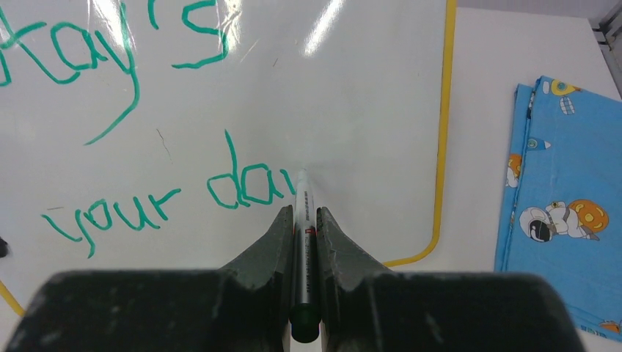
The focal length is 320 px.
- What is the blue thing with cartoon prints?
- It looks like a folded piece of cloth.
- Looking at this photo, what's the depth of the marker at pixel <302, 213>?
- 5.6 in.
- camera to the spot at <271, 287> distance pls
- Roughly 2.4 in from the viewpoint.
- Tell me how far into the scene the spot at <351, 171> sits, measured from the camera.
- The spot at <351, 171> sits about 9.2 in away.
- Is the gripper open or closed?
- The gripper is closed around a marker.
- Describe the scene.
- A dark gripper holds a pen-like marker over a glossy white board with a yellow edge. Green handwriting covers part of the board. A folded blue cloth with cartoon prints lies on the pale surface to the right.
